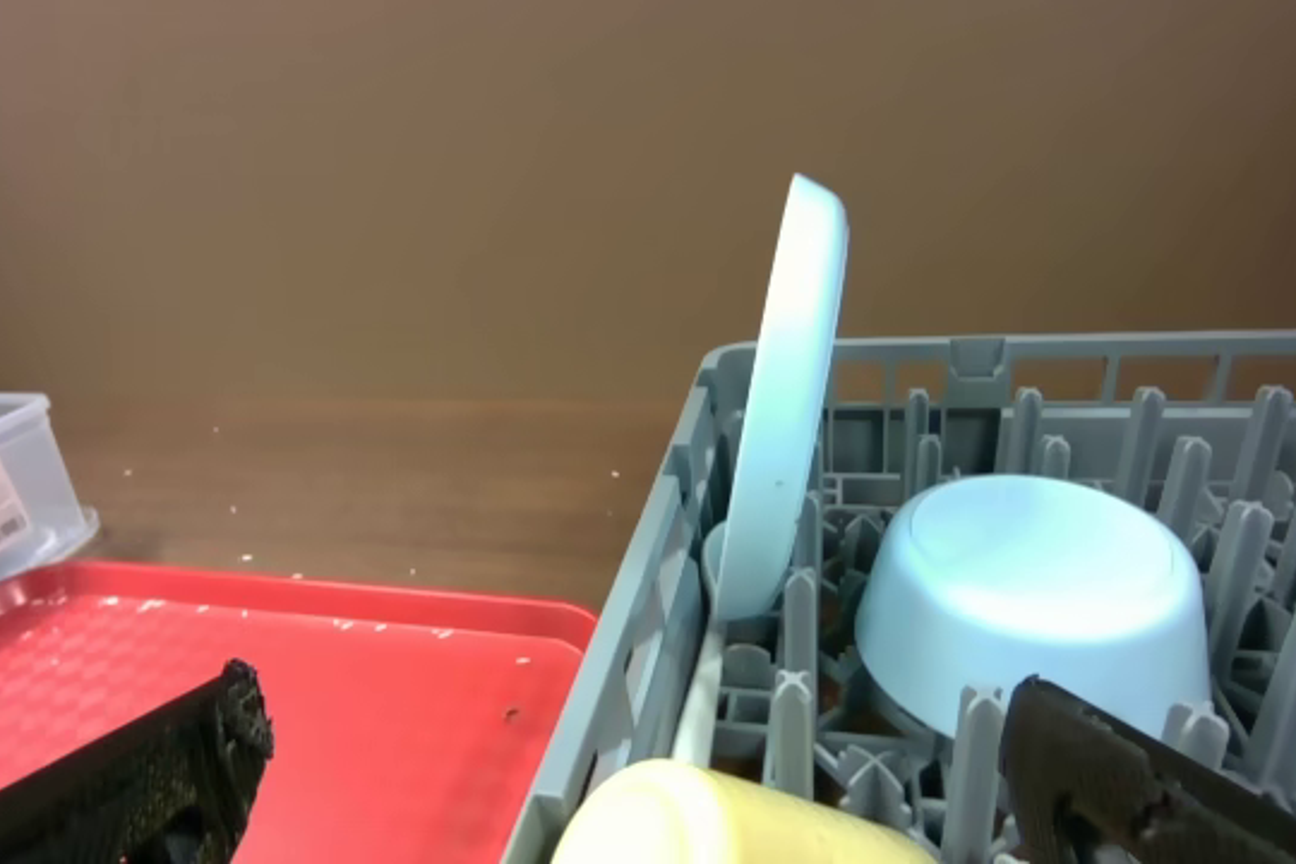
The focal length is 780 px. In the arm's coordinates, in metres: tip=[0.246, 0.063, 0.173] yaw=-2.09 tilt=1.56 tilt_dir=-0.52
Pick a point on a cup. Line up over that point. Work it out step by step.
Cup: pixel (740, 814)
Where the gripper would land: below the image
Offset right in the image ≈ 0.014 m
Offset up in the image ≈ 0.039 m
Image right, in the arm's axes = (cos(yaw), sin(yaw)) = (cos(-2.09), sin(-2.09)) = (-0.496, -0.868)
Image up, in the arm's axes = (-sin(yaw), cos(yaw)) = (0.868, -0.496)
Move = offset right · image right + offset up · image up = 0.014 · (-0.496, -0.868) + 0.039 · (0.868, -0.496) = (0.027, -0.031) m
New position = tip + move = (0.246, 0.063) + (0.027, -0.031) = (0.273, 0.032) m
Length of the move = √(0.027² + (-0.031)²) = 0.041 m
Already lined up (within 0.02 m)? 0.041 ≥ 0.02, so no
